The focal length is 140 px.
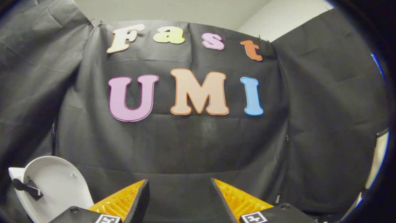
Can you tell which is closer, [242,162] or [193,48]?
[242,162]

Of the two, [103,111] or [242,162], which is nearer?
[103,111]

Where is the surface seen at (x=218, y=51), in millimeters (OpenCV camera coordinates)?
(163, -498, 969)

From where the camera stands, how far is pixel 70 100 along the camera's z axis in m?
0.604

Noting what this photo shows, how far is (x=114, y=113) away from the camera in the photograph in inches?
26.56

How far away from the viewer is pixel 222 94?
2.720 ft

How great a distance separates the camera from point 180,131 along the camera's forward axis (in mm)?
725

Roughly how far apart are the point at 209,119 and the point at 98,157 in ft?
2.110

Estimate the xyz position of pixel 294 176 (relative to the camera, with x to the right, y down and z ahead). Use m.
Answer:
(0.670, 0.465, 0.717)

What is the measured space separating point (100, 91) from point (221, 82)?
709 millimetres

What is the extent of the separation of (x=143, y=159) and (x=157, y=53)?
0.713 metres

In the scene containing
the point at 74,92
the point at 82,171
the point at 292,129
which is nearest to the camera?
the point at 82,171

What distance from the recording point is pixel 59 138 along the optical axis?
507 mm

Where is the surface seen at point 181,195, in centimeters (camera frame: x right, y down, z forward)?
(-7.5, 48.8, 61.9)

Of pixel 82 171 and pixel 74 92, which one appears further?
pixel 74 92

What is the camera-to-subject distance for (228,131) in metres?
0.785

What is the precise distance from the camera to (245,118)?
0.836m

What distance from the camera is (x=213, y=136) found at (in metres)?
0.757

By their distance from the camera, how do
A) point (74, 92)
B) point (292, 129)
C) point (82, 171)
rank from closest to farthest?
point (82, 171) < point (74, 92) < point (292, 129)

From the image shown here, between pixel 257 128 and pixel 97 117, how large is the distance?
0.935 meters

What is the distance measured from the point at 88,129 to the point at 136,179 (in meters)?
0.408

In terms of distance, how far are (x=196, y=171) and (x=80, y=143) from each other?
66.5 cm

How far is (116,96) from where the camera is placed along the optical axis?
0.701 metres
